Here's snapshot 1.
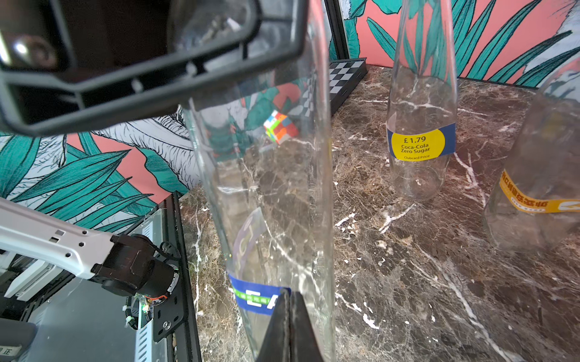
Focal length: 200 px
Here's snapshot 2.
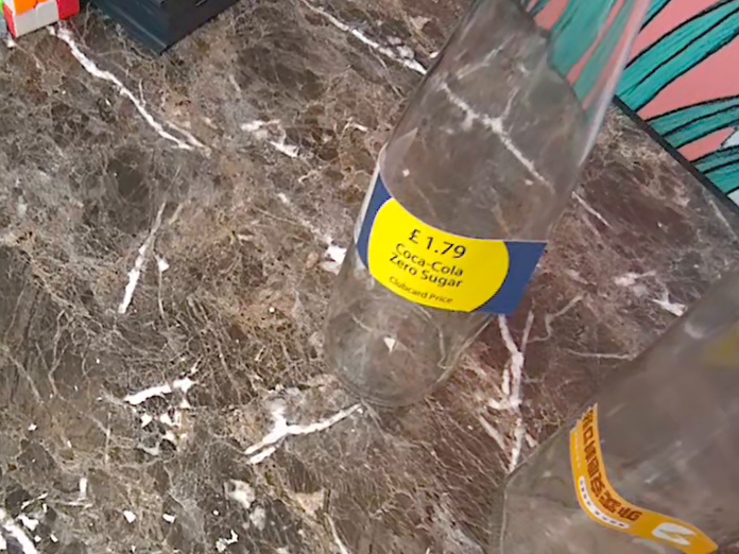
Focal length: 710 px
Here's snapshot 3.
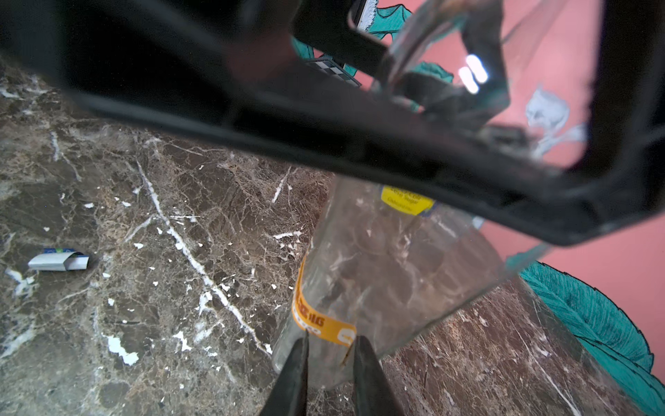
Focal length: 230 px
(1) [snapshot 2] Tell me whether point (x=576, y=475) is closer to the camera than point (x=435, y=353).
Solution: yep
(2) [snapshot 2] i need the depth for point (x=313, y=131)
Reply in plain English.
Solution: Approximately 0.517 m.
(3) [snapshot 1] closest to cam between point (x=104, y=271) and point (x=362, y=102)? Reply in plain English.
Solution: Point (x=104, y=271) is closer to the camera.
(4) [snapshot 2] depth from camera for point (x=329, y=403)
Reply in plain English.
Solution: That's 0.400 m.
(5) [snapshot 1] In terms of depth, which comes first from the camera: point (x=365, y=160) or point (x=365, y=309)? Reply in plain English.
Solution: point (x=365, y=309)
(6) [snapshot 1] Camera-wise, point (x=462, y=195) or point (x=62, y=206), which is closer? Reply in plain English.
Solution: Pretty sure it's point (x=462, y=195).
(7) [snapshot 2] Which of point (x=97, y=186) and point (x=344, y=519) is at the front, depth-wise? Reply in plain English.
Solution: point (x=344, y=519)
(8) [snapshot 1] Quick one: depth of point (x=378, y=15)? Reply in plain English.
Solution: Looks like 0.540 m.
